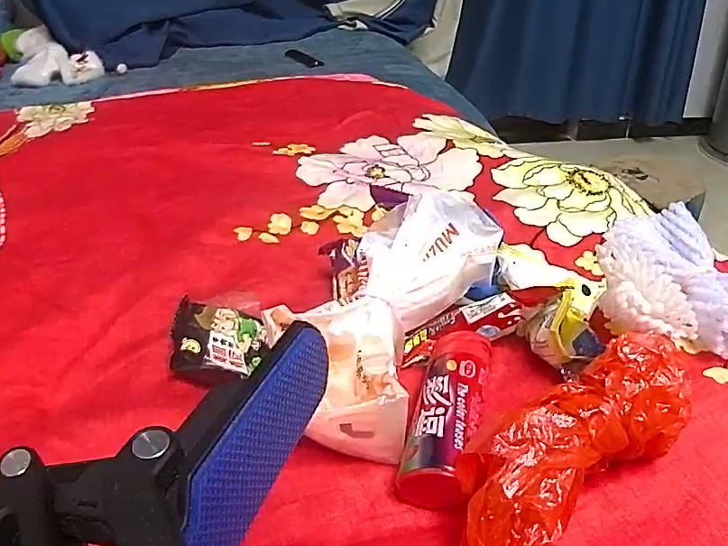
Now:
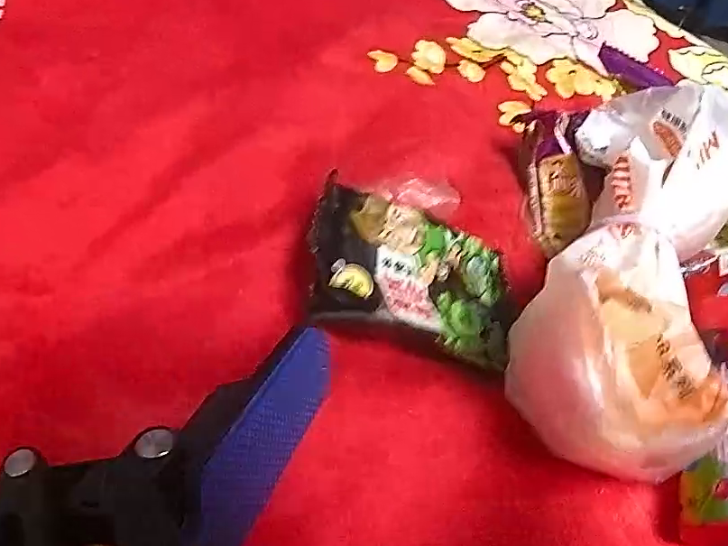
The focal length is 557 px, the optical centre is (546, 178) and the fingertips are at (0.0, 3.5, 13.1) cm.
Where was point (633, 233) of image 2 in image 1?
[359, 300]
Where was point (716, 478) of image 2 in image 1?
[411, 446]
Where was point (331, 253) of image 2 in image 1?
[181, 336]
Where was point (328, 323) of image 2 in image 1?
[183, 374]
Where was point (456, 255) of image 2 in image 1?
[265, 336]
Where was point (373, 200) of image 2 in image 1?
[207, 308]
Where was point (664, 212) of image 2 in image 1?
[387, 284]
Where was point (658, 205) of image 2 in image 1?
[380, 281]
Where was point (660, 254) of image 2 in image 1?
[371, 310]
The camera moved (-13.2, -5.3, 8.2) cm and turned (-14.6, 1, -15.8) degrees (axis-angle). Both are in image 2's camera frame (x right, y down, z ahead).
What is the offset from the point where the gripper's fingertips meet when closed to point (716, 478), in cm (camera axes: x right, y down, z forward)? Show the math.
Same point in image 1: (411, 446)
Lens distortion: too large to triangulate
Depth by eye: about 14.5 cm
Right of the camera: about 5.1 cm
Down from the camera: about 9.1 cm
From the fingertips = (right, down, depth) - fingertips = (5.1, 9.1, 14.5) - (0.0, 3.5, 13.1) = (5.1, 5.6, 1.4) cm
Between the fingers? no
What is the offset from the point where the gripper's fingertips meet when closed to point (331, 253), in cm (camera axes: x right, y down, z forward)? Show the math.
Same point in image 1: (181, 336)
Lens distortion: too large to triangulate
Depth by eye: about 14.4 cm
Right of the camera: about -5.9 cm
Down from the camera: about 2.0 cm
From the fingertips = (right, down, depth) - fingertips = (-5.9, 2.0, 14.4) - (0.0, 3.5, 13.1) = (-5.9, -1.5, 1.3) cm
Between the fingers? no
